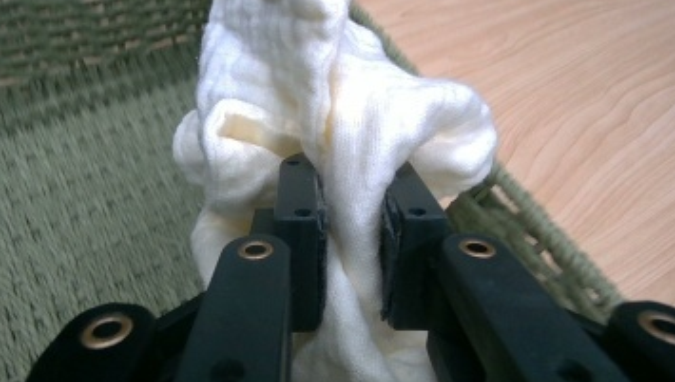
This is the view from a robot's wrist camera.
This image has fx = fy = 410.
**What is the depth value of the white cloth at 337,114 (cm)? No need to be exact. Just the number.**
10

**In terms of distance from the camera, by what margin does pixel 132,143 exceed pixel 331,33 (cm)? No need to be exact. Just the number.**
16

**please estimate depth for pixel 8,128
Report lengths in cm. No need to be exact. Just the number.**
25

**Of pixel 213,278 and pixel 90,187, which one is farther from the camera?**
pixel 90,187

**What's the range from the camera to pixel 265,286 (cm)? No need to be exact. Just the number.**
6

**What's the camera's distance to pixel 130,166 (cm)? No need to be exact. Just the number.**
25

